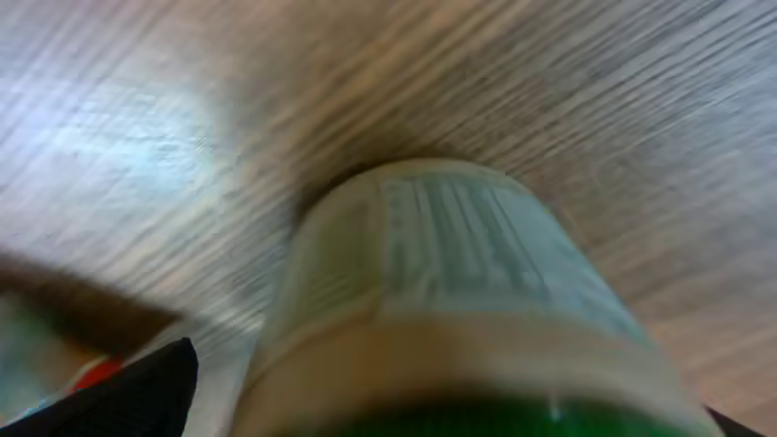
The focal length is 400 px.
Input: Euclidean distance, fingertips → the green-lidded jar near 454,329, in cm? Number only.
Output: 4.6
